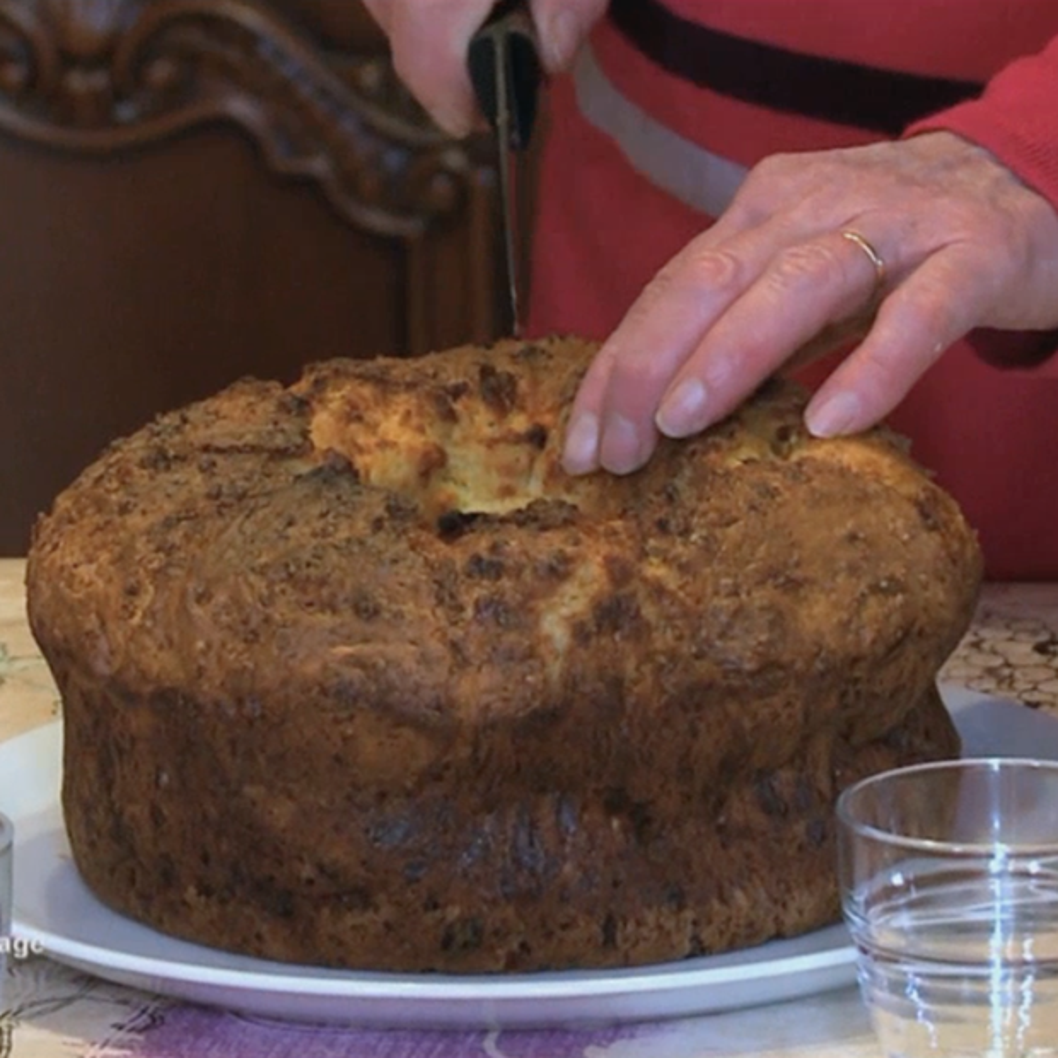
**Question:** The golden brown crust at pixel (485, 668), length end to end? [mm]
**Answer:** 265 millimetres

**Question:** How far into the scene is the golden brown crust at pixel (485, 668), counting from the camera? [mm]
**Answer:** 968 millimetres

